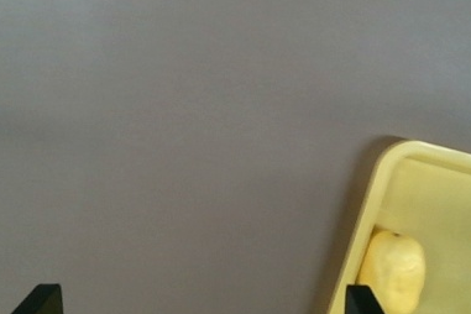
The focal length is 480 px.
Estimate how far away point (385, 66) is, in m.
0.482
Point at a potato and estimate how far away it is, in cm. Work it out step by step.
Location: (392, 271)
Edges: (362, 264), (424, 283)
Apparent size = √((424 − 362)² + (283 − 264)²) = 65 px
Actual size ≈ 6.4 cm
Depth = focal length × actual size ÷ apparent size = 480 × 6.4 ÷ 65 = 47.3 cm
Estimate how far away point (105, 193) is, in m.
0.506
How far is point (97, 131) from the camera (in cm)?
49.5
